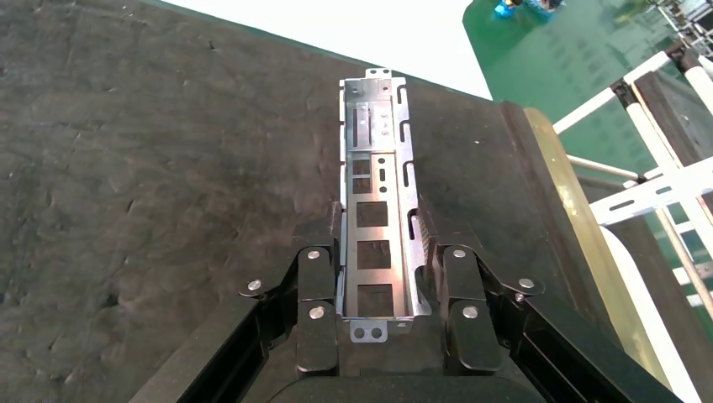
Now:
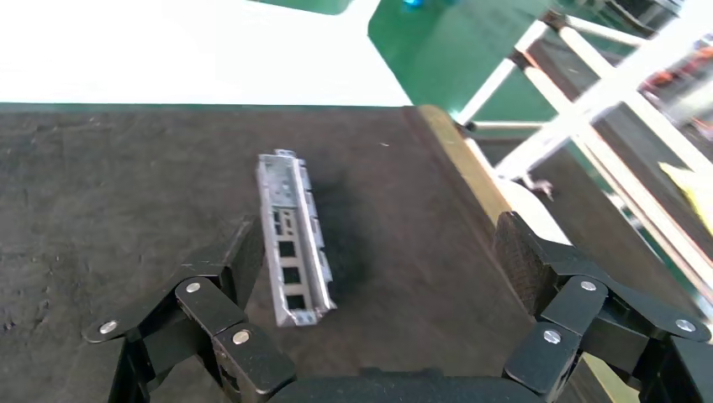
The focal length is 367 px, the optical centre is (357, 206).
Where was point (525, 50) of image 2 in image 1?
[632, 82]
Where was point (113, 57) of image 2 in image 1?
out of view
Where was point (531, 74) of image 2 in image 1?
[634, 112]
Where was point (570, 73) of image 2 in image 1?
[682, 119]
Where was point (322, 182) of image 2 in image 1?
hidden
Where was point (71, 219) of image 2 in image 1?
[51, 125]
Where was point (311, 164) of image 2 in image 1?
hidden
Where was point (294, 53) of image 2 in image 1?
[382, 19]
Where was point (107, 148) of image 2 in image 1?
[132, 47]
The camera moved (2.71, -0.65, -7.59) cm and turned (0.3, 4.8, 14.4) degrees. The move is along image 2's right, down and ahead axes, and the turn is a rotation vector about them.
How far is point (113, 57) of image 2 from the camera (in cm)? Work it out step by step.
In image 1: out of view, so can't triangulate
Depth by eye ~ 38.7 cm
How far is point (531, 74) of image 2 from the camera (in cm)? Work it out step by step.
In image 1: (634, 112)
Lens distortion: small
Without the rotation = (634, 112) rotated by (-0.3, -4.8, -14.4) degrees = (559, 60)
Parallax in x = 559 - 531 = 28 px
Pixels from centre = 559 - 357 = 202 px
Depth = (focal length * move right - pixels from centre * move ahead) / parallax = (367 * 2.71 - 202 * (-7.59)) / 28 = (994.57 - (-1533.18)) / 28 = 2527.75 / 28 = 90.3 cm
